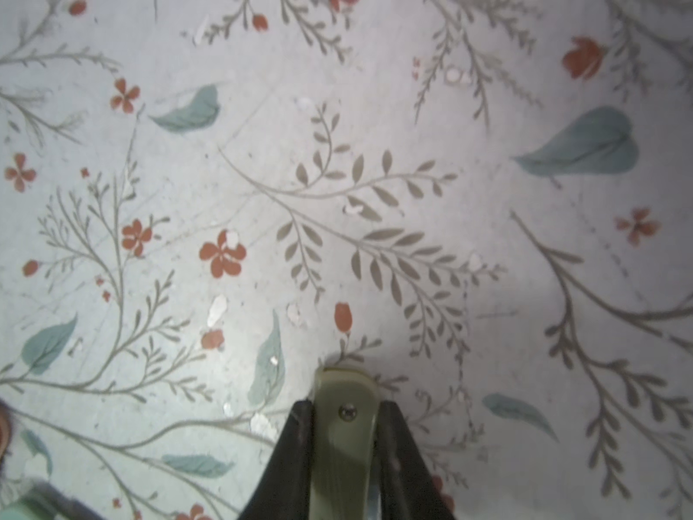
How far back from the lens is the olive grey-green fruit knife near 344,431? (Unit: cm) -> Roughly 9.2 centimeters.
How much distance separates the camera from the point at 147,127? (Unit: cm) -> Roughly 10.9 centimeters.
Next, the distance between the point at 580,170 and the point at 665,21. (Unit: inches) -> Roughly 1.8 inches.
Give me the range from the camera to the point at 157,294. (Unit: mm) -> Roughly 111 millimeters.
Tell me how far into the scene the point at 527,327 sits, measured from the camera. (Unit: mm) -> Roughly 93 millimeters.
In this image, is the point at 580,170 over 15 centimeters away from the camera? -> No.
